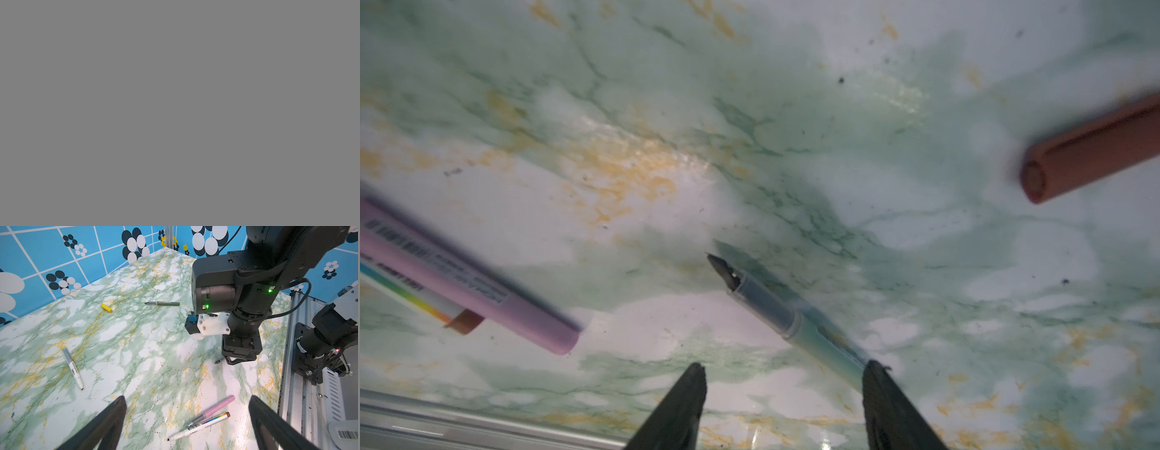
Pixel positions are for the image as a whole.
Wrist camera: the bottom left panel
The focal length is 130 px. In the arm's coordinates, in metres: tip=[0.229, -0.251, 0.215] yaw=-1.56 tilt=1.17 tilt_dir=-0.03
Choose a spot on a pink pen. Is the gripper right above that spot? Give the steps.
Pink pen: at (217, 407)
Where the gripper would land: (178, 427)
Error right in the picture ≈ 0.081 m
Error up in the picture ≈ 0.032 m
Picture right, in the arm's axes = (cos(yaw), sin(yaw)) = (cos(-1.56), sin(-1.56)) = (0.011, -1.000)
Picture up, in the arm's axes = (-sin(yaw), cos(yaw)) = (1.000, 0.011)
Move = error right × picture right + error up × picture up = 0.081 × (0.011, -1.000) + 0.032 × (1.000, 0.011) = (0.033, -0.081) m
New position = tip + move = (0.229, -0.251) + (0.033, -0.081) = (0.262, -0.332) m
Distance to move = √(0.033² + (-0.081)²) = 0.087 m
Lined up (within 0.02 m)? 0.087 ≥ 0.02, so no
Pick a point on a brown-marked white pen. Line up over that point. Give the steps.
Brown-marked white pen: at (201, 425)
Where the gripper would land: (178, 427)
Error right in the picture ≈ 0.045 m
Error up in the picture ≈ 0.003 m
Picture right, in the arm's axes = (cos(yaw), sin(yaw)) = (cos(-1.56), sin(-1.56)) = (0.011, -1.000)
Picture up, in the arm's axes = (-sin(yaw), cos(yaw)) = (1.000, 0.011)
Move = error right × picture right + error up × picture up = 0.045 × (0.011, -1.000) + 0.003 × (1.000, 0.011) = (0.003, -0.045) m
New position = tip + move = (0.229, -0.251) + (0.003, -0.045) = (0.232, -0.296) m
Distance to move = √(0.003² + (-0.045)²) = 0.045 m
Lined up already (within 0.02 m)? 0.045 ≥ 0.02, so no
